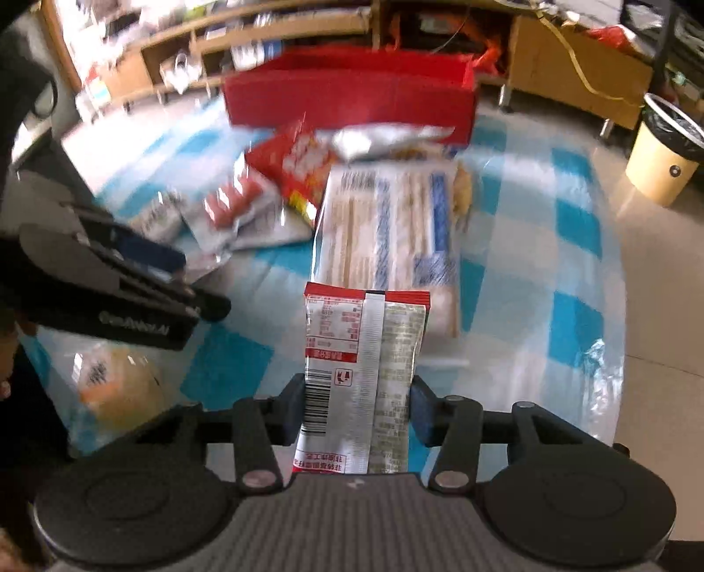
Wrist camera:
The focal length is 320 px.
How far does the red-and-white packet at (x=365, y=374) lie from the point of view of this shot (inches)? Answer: Maybe 4.9 in.
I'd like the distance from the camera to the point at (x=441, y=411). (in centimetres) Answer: It's roughly 9.4 cm from the lens.
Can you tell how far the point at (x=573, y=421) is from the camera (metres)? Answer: The depth is 0.162 m.
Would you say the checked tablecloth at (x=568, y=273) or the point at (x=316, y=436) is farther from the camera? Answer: The checked tablecloth at (x=568, y=273) is the farther one.
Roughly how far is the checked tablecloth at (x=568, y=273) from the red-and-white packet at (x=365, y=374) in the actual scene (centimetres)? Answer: About 19.2 cm.
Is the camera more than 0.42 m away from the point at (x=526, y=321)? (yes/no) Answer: No.
